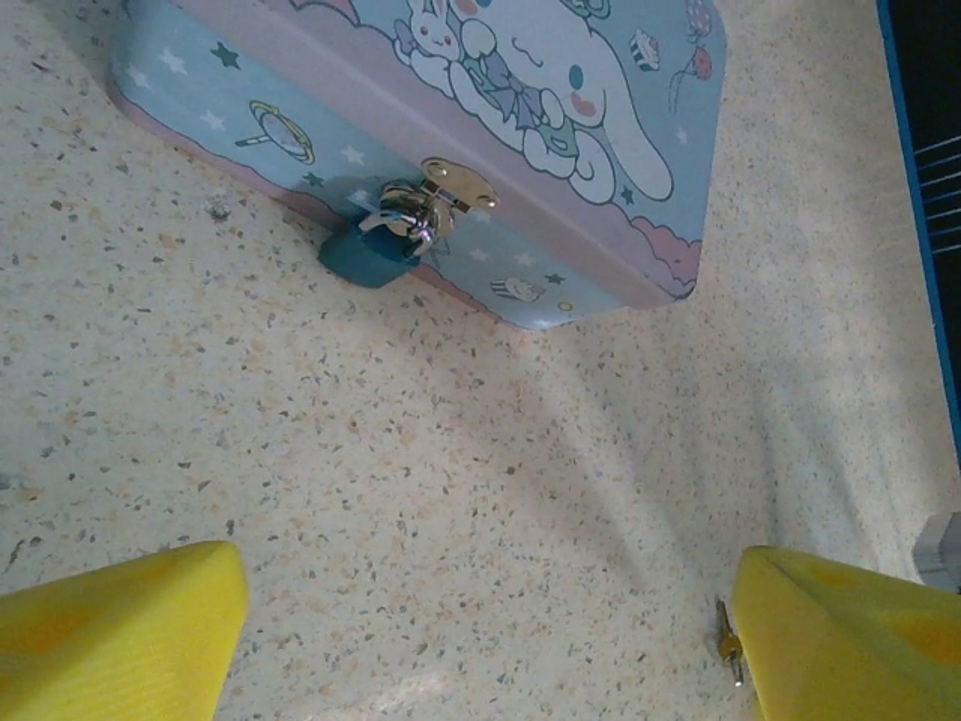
How far forward along the gripper's pointing direction does the padlock at (x=376, y=250) sit relative to the gripper's fingertips?
Approximately 10.3 centimeters
In the camera on the hand, the padlock at (x=376, y=250) is how much up or down from the gripper center line?
Up by 2.2 centimeters
Relative to the gripper, is the padlock at (x=376, y=250) on the left?
Yes
